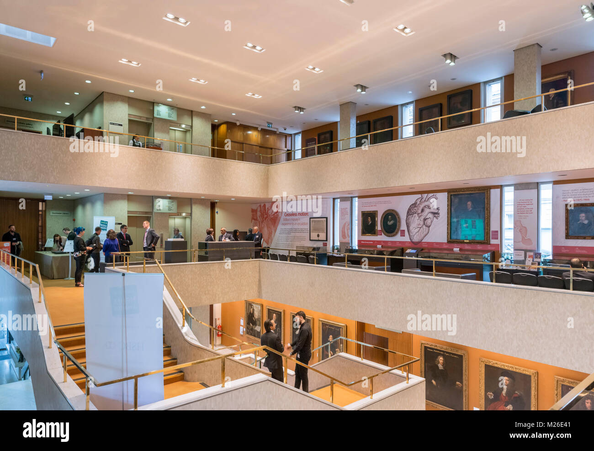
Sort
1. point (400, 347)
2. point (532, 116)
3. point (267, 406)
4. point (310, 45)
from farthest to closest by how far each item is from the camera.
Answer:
point (400, 347) → point (310, 45) → point (532, 116) → point (267, 406)

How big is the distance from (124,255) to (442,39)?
1065 centimetres

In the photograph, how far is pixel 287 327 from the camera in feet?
51.5

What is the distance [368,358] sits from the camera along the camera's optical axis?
12.8 metres

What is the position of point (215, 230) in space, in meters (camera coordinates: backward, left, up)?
(-18.42, 4.17, -0.26)

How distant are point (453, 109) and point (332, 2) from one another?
703 cm

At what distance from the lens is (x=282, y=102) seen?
15.2m

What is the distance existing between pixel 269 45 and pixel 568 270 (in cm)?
930

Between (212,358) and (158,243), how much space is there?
1089 cm

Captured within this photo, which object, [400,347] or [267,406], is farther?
[400,347]

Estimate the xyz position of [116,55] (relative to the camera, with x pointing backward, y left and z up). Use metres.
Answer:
(-10.99, 5.50, 5.17)

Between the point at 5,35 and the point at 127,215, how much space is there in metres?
6.75

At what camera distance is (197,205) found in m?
16.6

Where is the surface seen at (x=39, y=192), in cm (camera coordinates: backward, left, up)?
(-1384, 991, 126)

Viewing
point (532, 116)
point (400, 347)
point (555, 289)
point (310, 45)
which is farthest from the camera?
point (400, 347)

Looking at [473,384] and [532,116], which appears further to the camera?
[473,384]

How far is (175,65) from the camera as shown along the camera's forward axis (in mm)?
11648

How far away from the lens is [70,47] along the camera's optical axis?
10500mm

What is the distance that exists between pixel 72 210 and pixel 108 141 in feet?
24.4

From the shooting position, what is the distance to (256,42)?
1020cm

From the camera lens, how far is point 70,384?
16.3ft

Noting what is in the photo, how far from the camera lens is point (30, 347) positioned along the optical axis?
6965 mm
